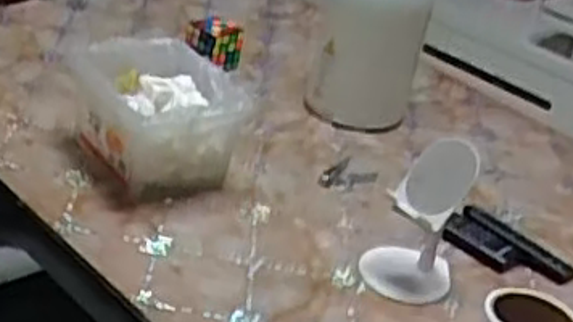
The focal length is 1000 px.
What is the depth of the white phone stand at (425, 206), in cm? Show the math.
Endpoints: (445, 137), (403, 303)
Real size ≈ 18.7 cm
Size in pixels = √((445 - 403)² + (303 - 137)²) = 171 px
Distance from the camera = focal length · real size / size in pixels = 1000 · 18.7 / 171 = 109.4 cm
